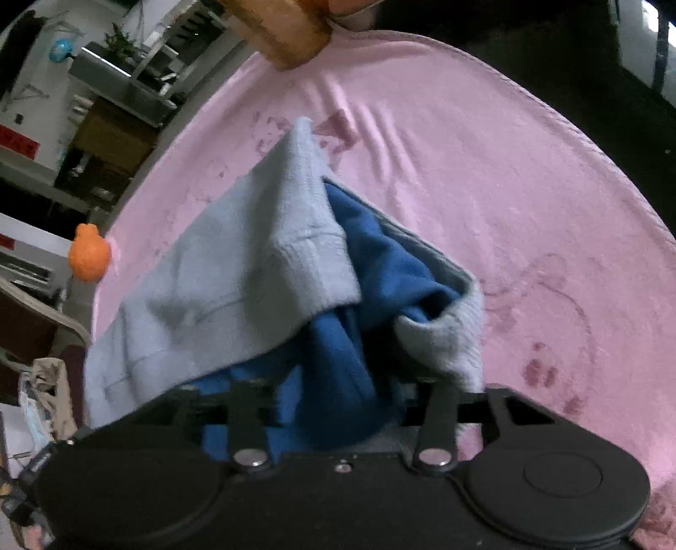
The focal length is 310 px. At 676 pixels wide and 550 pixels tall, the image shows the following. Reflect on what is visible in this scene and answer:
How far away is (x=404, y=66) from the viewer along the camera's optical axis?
0.713 ft

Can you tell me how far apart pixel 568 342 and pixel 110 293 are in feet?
2.025

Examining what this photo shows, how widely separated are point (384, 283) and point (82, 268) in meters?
0.612

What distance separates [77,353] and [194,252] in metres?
0.516

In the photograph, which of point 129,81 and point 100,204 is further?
point 100,204

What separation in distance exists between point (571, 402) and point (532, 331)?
41 mm

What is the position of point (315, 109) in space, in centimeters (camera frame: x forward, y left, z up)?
(25.9, 2.8, 17.2)

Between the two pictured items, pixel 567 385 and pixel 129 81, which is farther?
pixel 129 81

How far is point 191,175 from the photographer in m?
0.366

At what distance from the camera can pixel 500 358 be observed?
5.41 inches

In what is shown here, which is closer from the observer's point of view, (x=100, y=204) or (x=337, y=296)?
(x=337, y=296)

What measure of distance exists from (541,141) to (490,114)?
0.040 meters

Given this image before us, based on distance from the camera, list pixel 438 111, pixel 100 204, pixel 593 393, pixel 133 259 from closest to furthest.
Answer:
pixel 593 393 < pixel 438 111 < pixel 133 259 < pixel 100 204

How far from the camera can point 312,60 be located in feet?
0.959

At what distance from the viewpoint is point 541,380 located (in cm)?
12.4

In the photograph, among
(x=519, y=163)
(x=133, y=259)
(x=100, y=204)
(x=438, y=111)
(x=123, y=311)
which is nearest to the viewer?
(x=519, y=163)

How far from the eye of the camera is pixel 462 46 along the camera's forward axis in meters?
0.193

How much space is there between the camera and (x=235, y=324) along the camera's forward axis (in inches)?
7.31

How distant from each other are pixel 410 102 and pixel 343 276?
0.162 metres

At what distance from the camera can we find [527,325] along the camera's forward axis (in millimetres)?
134

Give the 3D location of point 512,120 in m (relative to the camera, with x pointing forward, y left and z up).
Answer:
(0.159, -0.106, 0.110)

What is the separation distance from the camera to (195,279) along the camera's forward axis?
0.720 ft

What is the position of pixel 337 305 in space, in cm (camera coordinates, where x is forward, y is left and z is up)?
(12.6, 0.3, -0.5)
